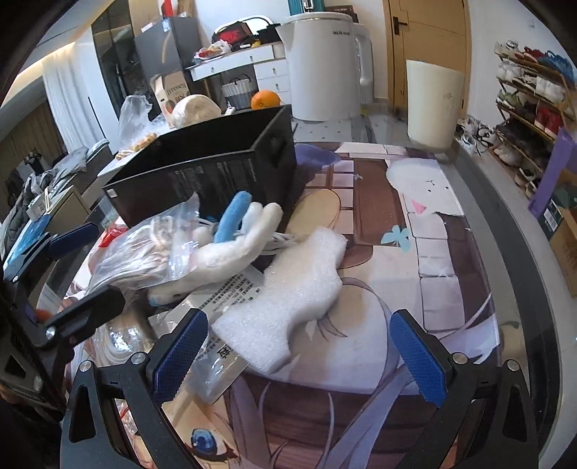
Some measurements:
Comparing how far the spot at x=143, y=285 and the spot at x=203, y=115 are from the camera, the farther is the spot at x=203, y=115.
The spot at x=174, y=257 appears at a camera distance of 11cm.
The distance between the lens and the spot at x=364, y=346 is 11cm.
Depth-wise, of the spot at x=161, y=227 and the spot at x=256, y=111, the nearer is the spot at x=161, y=227.
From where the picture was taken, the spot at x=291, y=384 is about 10cm away.
